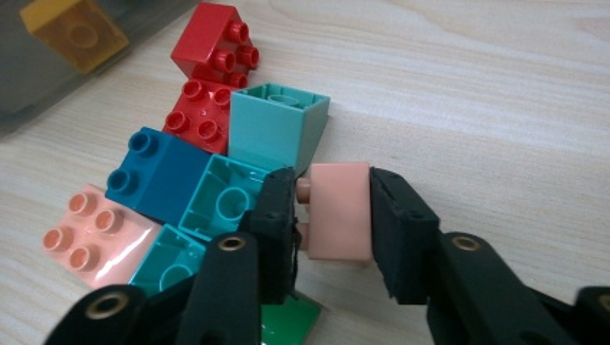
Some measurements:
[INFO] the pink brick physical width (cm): 2
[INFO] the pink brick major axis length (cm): 3
